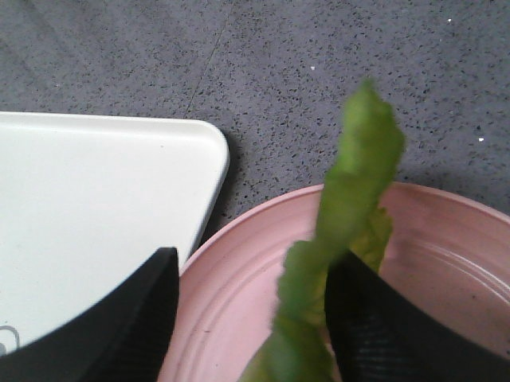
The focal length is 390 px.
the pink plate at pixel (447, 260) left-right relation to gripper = Right.
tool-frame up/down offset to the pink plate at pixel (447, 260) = 0.9 in down.
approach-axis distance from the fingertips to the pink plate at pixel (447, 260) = 1.8 in.
